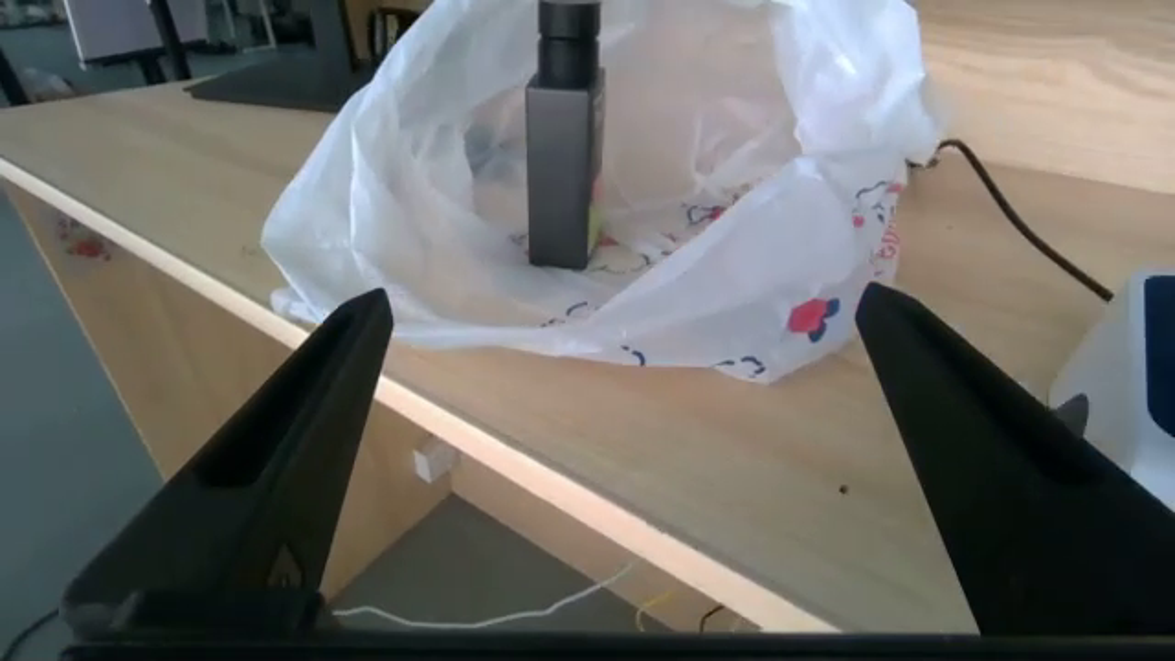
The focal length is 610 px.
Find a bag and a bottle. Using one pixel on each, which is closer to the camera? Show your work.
Bag: at (773, 120), depth ~ 39.5 cm
Bottle: at (564, 90), depth ~ 28.1 cm
Comparison: 28.1 < 39.5
Answer: bottle
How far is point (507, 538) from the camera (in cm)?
127.0
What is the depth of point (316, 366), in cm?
9.4
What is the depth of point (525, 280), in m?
0.320
